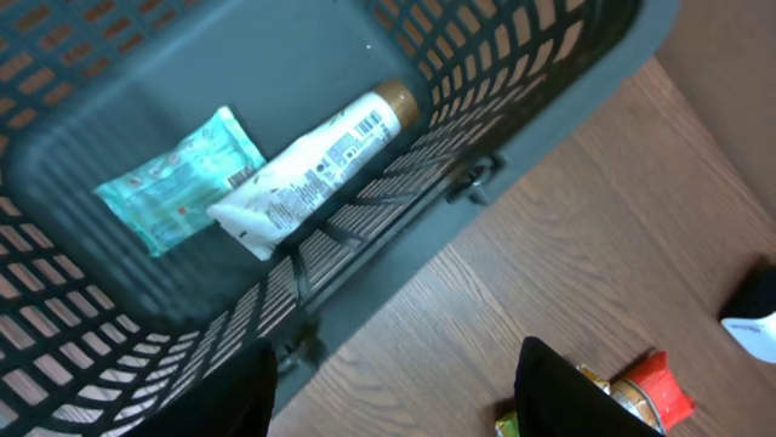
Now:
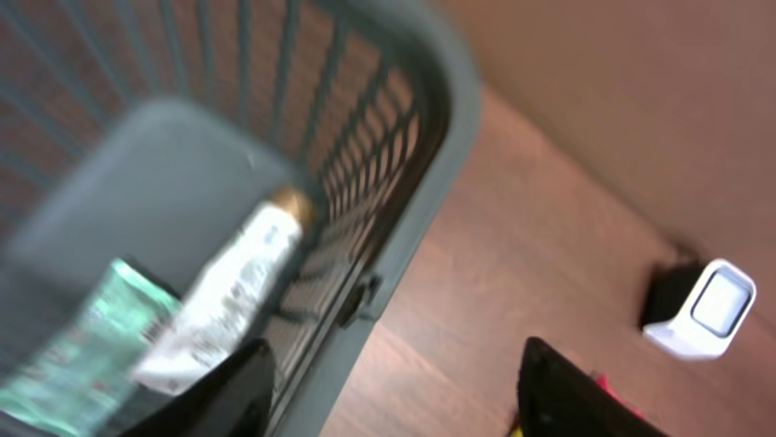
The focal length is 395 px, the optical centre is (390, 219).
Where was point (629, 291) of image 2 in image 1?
[720, 277]
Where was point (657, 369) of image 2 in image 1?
[724, 363]
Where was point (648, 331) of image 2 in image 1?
[726, 324]
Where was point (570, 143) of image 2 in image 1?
[705, 99]
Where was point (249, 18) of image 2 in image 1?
out of view
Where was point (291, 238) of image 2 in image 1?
[387, 133]
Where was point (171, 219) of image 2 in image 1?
[271, 85]
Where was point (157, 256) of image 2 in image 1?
[252, 119]
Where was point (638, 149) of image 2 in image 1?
out of view
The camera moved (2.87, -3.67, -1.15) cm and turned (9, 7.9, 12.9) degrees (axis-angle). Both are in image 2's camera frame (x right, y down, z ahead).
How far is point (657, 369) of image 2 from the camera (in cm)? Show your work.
Match in image 1: (724, 363)
Lens distortion: small
Corrected for the turn = (724, 363) rotated by (-9, -7.9, -12.9) degrees = (683, 347)
Parallax in x = 683 − 657 = 26 px
Pixels from centre = 683 − 390 = 293 px
Depth = (focal length × move right − pixels from centre × move ahead) ÷ parallax = (395 × 2.87 − 293 × (-1.15)) ÷ 26 = (1133.65 − (-336.95)) ÷ 26 = 1470.6 ÷ 26 = 56.6 cm
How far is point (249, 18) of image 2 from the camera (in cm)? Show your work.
Match in image 1: out of view, so can't triangulate
Depth ≈ 27.4 cm
